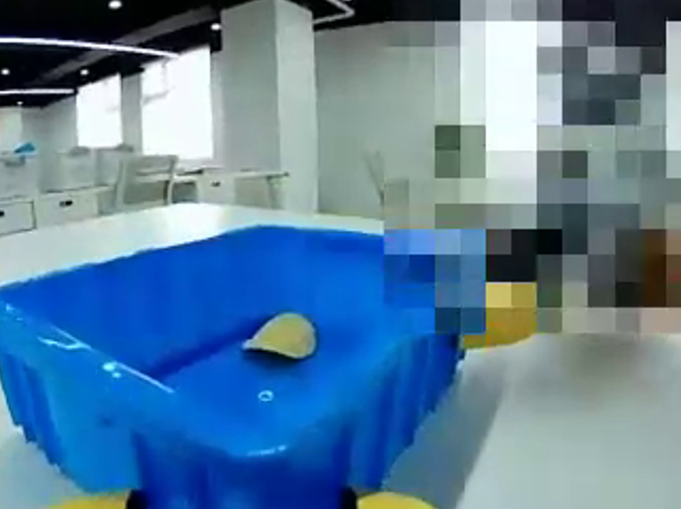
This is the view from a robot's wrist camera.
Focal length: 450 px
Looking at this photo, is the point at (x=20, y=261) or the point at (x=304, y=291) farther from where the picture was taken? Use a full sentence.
Out of the point at (x=20, y=261) and the point at (x=304, y=291), the one further from the camera is the point at (x=20, y=261).
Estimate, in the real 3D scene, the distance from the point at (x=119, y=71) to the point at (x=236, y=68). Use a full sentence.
The direct distance between the point at (x=119, y=71) and the point at (x=236, y=68) works out to 2.49 meters.
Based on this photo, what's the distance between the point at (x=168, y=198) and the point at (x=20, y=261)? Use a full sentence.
Taking depth into account, the point at (x=168, y=198) and the point at (x=20, y=261) are 2.30 meters apart.
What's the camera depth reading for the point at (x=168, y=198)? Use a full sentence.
Measured from the camera, the point at (x=168, y=198) is 2.68 meters away.
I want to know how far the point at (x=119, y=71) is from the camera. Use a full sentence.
The camera sees the point at (x=119, y=71) at a depth of 5.44 meters.
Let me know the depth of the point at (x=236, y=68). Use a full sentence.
The estimated depth of the point at (x=236, y=68) from the camera is 4.21 meters.
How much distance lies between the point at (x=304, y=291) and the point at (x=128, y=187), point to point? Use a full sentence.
The actual distance between the point at (x=304, y=291) and the point at (x=128, y=187) is close to 2.43 meters.
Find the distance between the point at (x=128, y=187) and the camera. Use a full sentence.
From where the picture was taken, the point at (x=128, y=187) is about 2.39 meters away.
